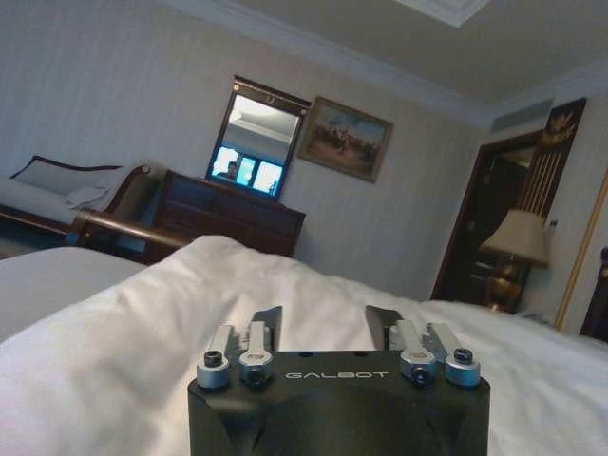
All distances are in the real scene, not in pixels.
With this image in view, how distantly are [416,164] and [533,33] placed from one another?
1435 millimetres

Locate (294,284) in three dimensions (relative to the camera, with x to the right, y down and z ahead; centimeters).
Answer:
(-3.0, 13.9, 101.5)

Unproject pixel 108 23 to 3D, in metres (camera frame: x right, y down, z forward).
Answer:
(-1.700, -1.810, 3.205)

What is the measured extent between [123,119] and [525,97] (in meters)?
3.528

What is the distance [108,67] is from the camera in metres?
3.231

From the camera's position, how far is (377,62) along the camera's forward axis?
3.537 meters

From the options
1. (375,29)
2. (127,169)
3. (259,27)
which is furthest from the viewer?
(259,27)

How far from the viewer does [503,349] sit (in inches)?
39.03

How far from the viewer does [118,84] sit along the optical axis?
10.668 feet

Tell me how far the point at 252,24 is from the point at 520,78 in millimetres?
2362

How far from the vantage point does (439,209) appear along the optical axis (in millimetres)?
3770

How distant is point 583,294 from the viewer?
2184 mm

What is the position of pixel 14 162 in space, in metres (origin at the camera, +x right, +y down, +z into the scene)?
(-2.480, -0.598, 3.166)

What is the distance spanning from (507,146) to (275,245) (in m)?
2.240

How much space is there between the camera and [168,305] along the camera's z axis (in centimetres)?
49.1

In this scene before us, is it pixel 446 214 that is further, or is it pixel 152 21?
pixel 446 214

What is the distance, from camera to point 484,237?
3529mm

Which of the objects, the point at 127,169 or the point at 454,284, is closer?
the point at 127,169

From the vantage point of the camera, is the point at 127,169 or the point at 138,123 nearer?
the point at 127,169

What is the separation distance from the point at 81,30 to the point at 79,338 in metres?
3.830

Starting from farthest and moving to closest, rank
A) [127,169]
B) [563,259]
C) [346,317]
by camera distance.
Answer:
1. [127,169]
2. [563,259]
3. [346,317]

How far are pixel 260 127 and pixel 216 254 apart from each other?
8.180ft

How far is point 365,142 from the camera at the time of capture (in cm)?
361.0
